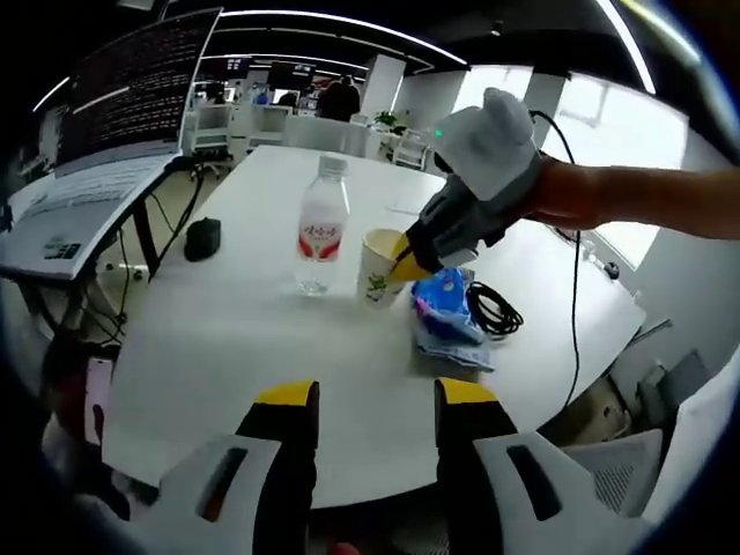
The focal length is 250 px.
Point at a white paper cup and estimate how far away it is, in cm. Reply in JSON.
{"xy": [376, 291], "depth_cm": 27.9}
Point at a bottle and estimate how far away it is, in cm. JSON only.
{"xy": [325, 207], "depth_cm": 23.3}
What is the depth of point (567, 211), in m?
0.144
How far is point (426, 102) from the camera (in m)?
4.454
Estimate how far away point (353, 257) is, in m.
0.398
